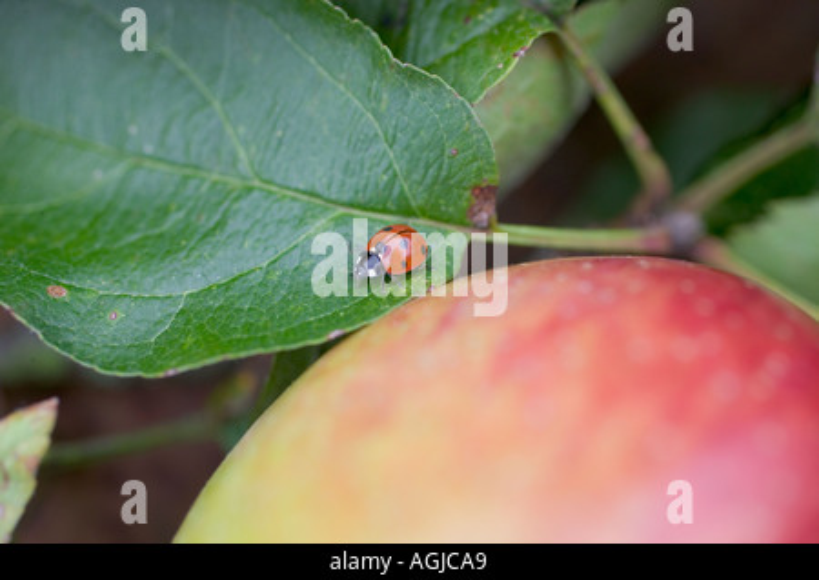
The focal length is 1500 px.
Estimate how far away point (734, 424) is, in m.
0.098
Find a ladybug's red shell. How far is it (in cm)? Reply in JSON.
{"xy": [399, 248], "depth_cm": 11.3}
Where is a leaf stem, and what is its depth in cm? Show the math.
Location: (625, 130)
Edges: (566, 26), (663, 202)
Apparent span = √((663 − 566)² + (202 − 26)²) = 201 px
Real span ≈ 1.8 cm
Distance = focal length × real span ÷ apparent span = 1500 × 1.8 ÷ 201 = 13.4 cm
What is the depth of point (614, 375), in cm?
9.9
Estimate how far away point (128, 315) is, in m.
0.114
